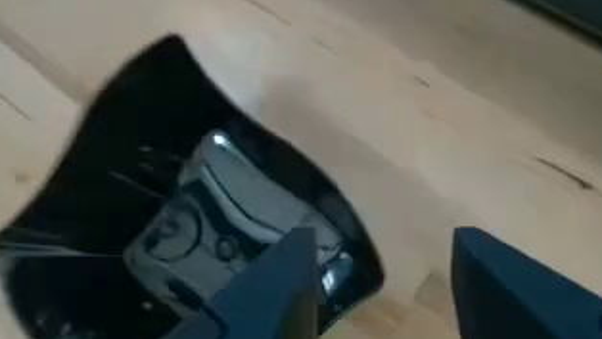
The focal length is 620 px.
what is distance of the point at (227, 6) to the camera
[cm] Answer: 19.4 cm
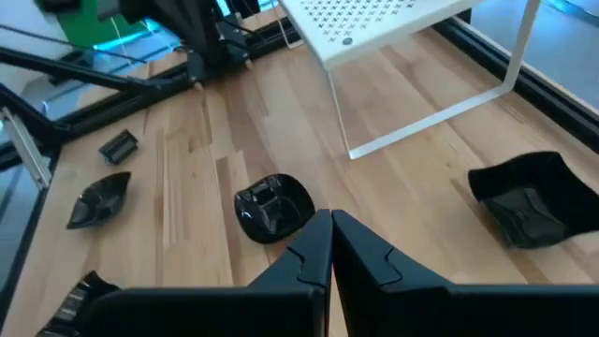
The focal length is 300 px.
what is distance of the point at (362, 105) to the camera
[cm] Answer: 44.1 cm
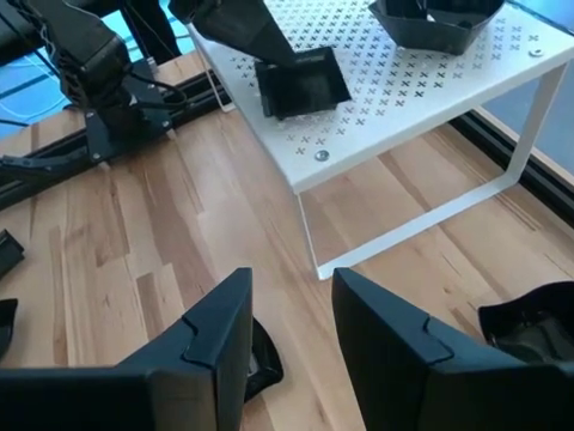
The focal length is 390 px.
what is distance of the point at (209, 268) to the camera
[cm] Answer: 41.5 cm
